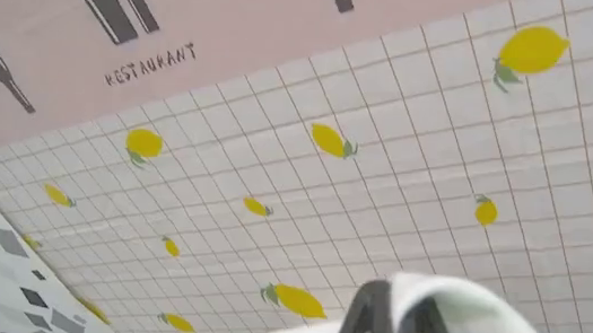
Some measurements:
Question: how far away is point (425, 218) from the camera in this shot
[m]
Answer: 0.776 m.

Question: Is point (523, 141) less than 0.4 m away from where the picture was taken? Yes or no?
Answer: No.

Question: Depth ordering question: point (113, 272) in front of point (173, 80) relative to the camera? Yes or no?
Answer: No.

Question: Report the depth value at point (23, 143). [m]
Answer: 1.048 m.

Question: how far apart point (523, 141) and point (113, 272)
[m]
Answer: 0.873 m.

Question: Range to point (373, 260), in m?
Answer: 0.863 m.

